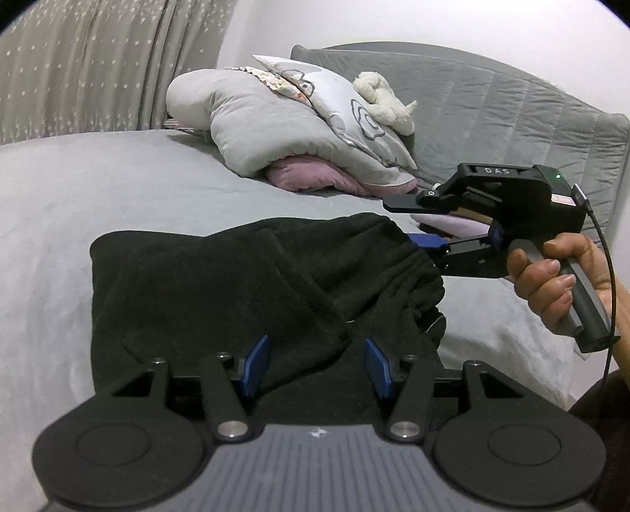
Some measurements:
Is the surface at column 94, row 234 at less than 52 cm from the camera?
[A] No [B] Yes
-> B
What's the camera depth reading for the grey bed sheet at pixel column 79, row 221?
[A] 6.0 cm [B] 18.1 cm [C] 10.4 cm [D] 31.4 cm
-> D
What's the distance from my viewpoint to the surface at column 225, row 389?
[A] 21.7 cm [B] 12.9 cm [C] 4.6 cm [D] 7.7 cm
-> D
